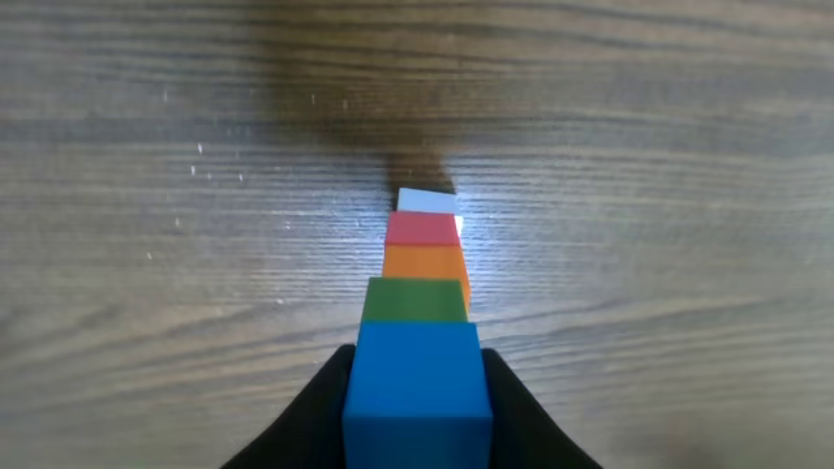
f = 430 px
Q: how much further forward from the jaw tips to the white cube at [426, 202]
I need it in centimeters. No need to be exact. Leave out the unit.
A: 10
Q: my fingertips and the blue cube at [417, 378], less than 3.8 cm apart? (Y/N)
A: Y
